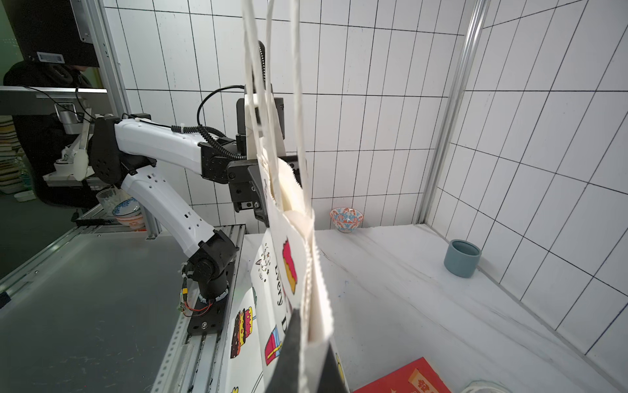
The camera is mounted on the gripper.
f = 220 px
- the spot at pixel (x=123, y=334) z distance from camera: 44.4 centimetres.
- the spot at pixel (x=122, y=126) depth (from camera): 39.2 centimetres.
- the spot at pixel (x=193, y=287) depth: 54.1 centimetres.
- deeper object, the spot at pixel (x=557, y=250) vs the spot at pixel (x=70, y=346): The spot at pixel (x=557, y=250).
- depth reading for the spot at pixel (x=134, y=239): 70.8 centimetres.
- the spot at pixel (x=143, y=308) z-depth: 49.7 centimetres.
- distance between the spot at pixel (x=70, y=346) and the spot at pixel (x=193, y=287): 21.9 centimetres.
